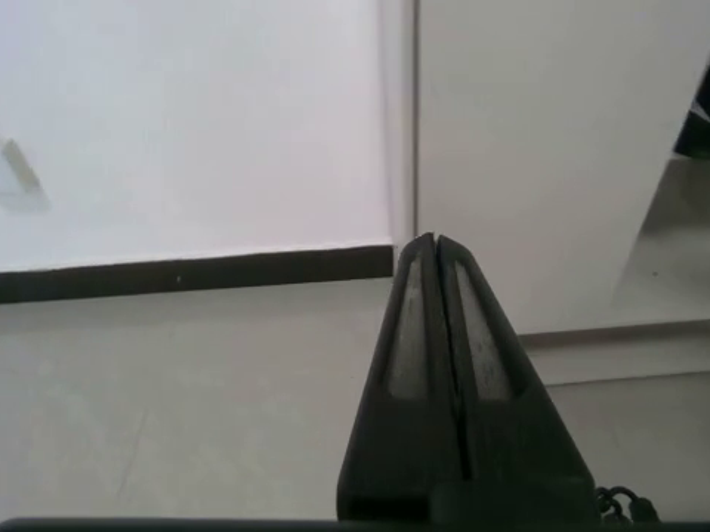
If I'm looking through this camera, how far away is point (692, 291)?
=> About 67.7 cm from the camera.
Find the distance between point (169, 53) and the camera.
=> Close to 69.3 cm.
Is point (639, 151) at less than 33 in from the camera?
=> Yes
